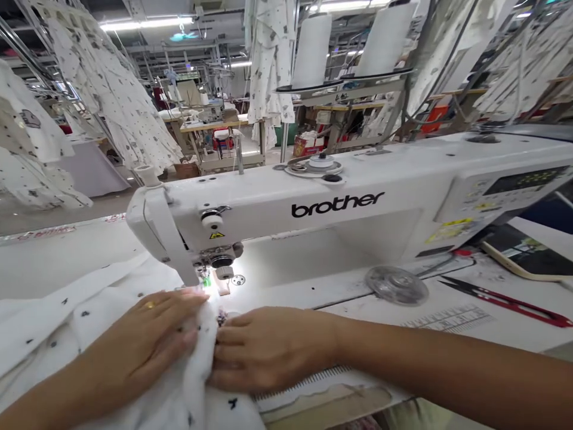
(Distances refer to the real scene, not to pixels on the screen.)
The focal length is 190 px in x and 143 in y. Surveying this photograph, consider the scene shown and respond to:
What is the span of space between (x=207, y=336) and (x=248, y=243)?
0.661 feet

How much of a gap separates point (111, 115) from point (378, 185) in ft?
5.558

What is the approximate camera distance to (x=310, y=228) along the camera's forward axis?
422 millimetres

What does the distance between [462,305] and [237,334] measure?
0.295 m

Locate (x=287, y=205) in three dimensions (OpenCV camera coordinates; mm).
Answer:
(-1, -11, 169)

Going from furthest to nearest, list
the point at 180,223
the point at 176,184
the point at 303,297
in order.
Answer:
the point at 303,297 → the point at 176,184 → the point at 180,223

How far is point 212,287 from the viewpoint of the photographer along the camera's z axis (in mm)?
271

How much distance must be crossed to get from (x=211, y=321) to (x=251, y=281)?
98 mm

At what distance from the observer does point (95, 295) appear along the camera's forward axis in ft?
0.677

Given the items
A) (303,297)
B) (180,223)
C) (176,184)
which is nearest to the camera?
(180,223)

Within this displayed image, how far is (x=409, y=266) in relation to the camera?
0.360 metres

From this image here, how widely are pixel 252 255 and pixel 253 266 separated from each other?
2.9cm

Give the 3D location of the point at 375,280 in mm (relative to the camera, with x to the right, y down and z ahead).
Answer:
(121, 125, 317)

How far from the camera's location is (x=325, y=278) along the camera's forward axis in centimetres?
32.2

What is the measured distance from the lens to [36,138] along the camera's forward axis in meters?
0.257

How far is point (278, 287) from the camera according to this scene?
29.5cm

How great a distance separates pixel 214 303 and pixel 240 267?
91 mm

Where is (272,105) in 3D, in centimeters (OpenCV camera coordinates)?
(-12.1, -119.7, 156.0)

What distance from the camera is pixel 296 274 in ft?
1.054

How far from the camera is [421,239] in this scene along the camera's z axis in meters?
0.319

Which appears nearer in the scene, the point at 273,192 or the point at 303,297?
the point at 273,192

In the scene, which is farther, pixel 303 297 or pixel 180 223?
pixel 303 297
